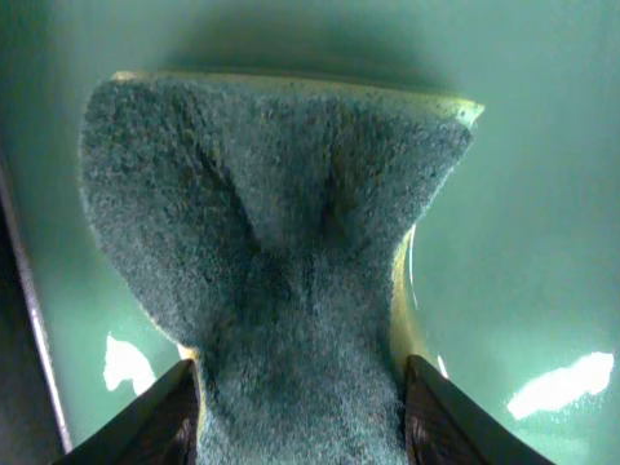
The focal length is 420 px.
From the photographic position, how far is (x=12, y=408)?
11.2 centimetres

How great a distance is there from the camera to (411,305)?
0.11 meters

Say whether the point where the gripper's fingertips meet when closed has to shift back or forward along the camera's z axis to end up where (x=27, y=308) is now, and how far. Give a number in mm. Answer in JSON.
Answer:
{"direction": "forward", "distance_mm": 20}

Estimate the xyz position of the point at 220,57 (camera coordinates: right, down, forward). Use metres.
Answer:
(-0.020, -0.039, 0.092)

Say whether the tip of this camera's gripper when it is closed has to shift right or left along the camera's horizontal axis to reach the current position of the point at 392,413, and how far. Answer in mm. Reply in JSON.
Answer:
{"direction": "right", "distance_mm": 19}

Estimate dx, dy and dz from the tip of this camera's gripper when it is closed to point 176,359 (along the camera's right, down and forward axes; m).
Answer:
(-0.036, 0.002, 0.023)

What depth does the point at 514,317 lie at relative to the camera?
10.5 cm

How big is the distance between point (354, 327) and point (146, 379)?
7.3cm

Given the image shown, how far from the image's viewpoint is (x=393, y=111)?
0.231ft

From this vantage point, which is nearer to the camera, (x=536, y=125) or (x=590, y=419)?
(x=536, y=125)

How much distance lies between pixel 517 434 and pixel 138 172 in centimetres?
11.8

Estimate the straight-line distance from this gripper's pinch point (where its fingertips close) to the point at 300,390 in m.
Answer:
0.01

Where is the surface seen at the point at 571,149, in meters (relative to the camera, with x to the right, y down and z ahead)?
(0.057, -0.018, 0.091)

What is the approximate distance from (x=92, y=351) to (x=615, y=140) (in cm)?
14.3

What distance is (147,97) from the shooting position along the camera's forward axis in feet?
0.23

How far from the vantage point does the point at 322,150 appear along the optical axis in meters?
0.07

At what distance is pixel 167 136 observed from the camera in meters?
0.07

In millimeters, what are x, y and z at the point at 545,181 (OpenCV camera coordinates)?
(53, -11, 94)

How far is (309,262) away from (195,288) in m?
0.02

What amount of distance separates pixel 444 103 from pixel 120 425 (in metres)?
0.09

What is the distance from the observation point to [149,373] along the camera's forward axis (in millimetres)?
121

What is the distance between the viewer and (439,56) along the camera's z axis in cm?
8.8

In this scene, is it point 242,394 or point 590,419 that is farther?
point 590,419

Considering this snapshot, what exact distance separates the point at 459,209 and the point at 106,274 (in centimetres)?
9.2

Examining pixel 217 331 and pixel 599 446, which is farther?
pixel 599 446
